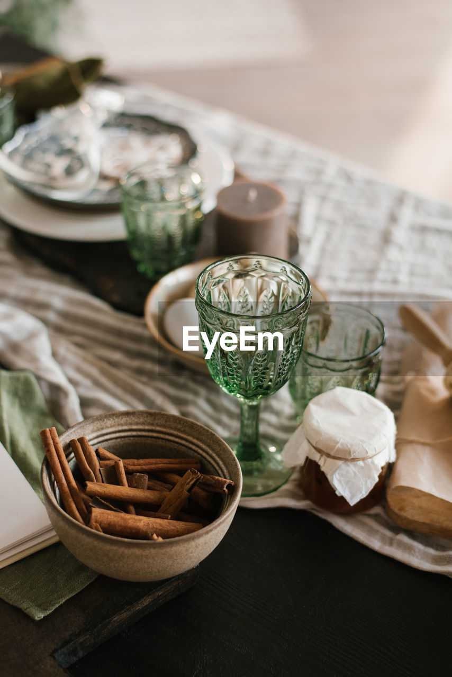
To grasp the green stemmed goblet, what opening width is needed?
a: 7 mm
b: 33 mm
c: 69 mm
d: 16 mm
-> c
Can you estimate how wide the glass jar at x=343, y=450 actually is?
a: 53 mm
b: 75 mm
c: 147 mm
d: 105 mm
-> b
Depth of the green cloth napkin at x=54, y=85 from the viewer?
a: 3970 mm
b: 2626 mm
c: 1737 mm
d: 1149 mm
-> d
How far would I have to move to get from the glass jar at x=343, y=450 to the cinnamon stick at x=139, y=525 in a straight line?
a: 149 mm
b: 282 mm
-> a
length the cinnamon stick at x=139, y=525 please
a: 32 mm
b: 68 mm
c: 15 mm
-> b
